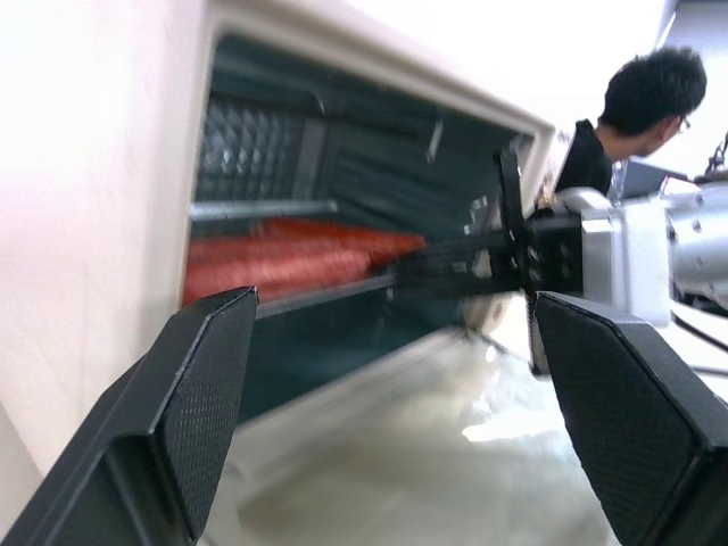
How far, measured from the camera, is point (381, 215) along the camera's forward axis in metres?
0.41

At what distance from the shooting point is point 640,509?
66mm

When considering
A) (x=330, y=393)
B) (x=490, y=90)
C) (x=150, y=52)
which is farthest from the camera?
(x=330, y=393)

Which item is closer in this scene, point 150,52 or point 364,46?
point 150,52

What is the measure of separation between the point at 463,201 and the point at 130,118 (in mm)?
283

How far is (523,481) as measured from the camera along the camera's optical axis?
0.853 ft

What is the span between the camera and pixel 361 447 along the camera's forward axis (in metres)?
0.25

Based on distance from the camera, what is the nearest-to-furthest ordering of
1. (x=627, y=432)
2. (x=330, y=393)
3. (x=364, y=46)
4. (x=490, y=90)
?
1. (x=627, y=432)
2. (x=364, y=46)
3. (x=490, y=90)
4. (x=330, y=393)

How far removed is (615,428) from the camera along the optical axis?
7.1 cm

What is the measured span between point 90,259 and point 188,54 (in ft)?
0.19

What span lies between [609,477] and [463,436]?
0.22 m

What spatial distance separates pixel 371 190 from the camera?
1.340 feet

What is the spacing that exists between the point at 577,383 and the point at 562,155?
28.2cm

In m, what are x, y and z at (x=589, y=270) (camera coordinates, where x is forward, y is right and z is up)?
(0.171, 0.087, 0.002)

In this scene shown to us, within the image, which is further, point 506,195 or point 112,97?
point 506,195

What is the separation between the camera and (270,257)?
0.21m

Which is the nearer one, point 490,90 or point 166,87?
point 166,87

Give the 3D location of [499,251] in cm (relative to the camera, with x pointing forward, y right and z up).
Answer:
(23.0, 7.0, 1.2)

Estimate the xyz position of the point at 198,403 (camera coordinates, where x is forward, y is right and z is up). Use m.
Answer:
(0.067, -0.025, -0.020)

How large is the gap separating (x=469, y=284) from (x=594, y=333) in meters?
0.16

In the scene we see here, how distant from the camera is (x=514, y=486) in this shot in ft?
0.84

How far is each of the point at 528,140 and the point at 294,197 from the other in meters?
0.21

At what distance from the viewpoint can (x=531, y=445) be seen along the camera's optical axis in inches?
11.47
